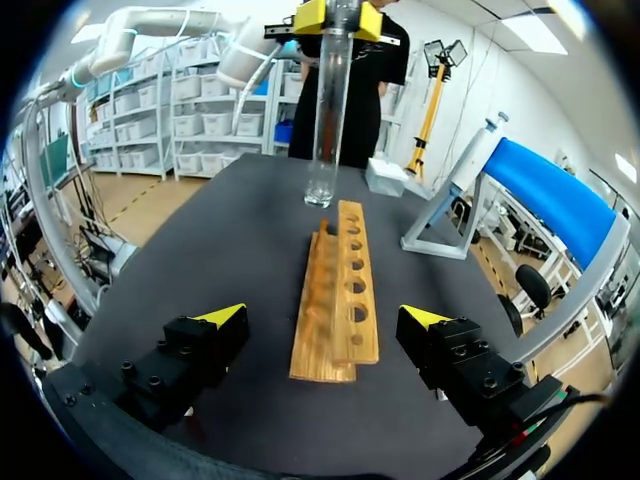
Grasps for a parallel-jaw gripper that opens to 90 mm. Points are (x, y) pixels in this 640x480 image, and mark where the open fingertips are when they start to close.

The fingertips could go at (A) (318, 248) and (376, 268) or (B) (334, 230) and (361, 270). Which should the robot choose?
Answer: A

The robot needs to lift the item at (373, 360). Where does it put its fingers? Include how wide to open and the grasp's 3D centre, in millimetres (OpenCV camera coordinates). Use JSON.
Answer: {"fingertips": [[319, 261], [374, 269]], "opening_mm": 68, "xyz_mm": [28, 39, 252]}

